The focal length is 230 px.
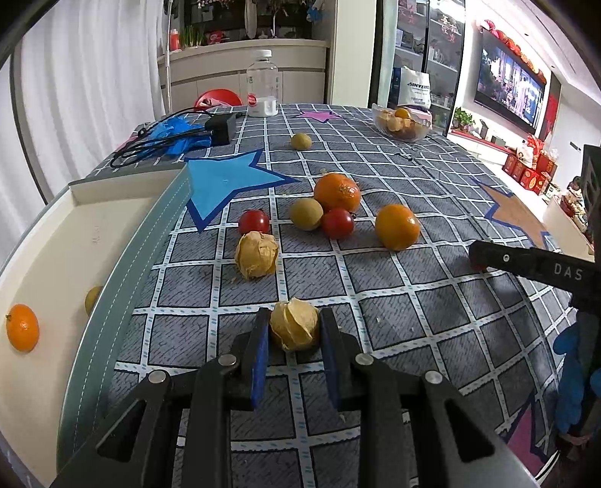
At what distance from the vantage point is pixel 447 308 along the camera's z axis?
5.25 inches

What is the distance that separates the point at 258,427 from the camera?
0.271 ft

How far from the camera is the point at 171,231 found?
17.8 centimetres

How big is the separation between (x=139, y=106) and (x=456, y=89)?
8.717ft

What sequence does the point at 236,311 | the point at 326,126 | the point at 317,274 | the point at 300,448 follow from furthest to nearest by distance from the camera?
1. the point at 326,126
2. the point at 317,274
3. the point at 236,311
4. the point at 300,448

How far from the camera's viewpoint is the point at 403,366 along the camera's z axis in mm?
106

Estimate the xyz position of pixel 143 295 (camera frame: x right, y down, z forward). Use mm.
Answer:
(-107, 34, 130)

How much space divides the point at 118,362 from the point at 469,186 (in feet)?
1.45

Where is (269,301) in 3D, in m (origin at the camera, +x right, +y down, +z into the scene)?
(-0.019, 0.034, 0.135)

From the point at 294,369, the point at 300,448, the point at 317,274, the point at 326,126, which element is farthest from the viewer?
the point at 326,126

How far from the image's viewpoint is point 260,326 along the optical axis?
99 millimetres

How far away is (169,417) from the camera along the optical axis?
4.9cm

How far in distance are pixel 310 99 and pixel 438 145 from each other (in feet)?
4.29

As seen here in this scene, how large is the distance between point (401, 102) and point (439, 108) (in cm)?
74.8

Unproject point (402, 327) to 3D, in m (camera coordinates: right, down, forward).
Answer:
(0.061, 0.049, 0.124)

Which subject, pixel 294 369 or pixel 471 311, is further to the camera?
pixel 471 311

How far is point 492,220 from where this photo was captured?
0.22 metres

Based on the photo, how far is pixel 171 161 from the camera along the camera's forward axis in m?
0.28

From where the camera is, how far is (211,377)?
6.4cm

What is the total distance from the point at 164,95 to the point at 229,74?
448mm

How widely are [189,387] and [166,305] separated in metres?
0.08

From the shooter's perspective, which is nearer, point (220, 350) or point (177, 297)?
point (220, 350)

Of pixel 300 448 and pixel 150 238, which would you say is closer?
pixel 300 448
